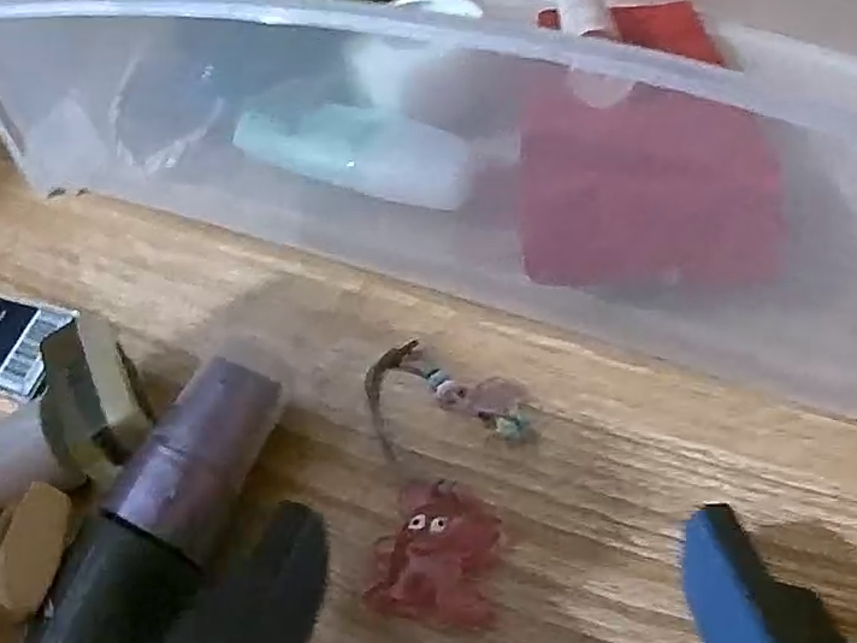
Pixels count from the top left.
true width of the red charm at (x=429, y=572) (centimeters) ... 2
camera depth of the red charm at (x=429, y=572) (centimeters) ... 13
